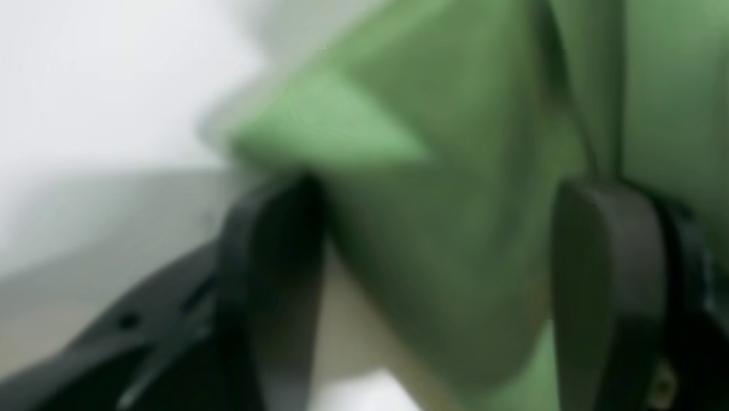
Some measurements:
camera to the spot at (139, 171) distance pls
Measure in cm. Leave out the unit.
11.2

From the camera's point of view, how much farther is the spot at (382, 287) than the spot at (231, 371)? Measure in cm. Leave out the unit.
4.3

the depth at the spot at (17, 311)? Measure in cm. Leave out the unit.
10.3

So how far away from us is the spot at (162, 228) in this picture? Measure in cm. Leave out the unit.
11.3

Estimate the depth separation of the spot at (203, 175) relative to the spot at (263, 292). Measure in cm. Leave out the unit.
2.6

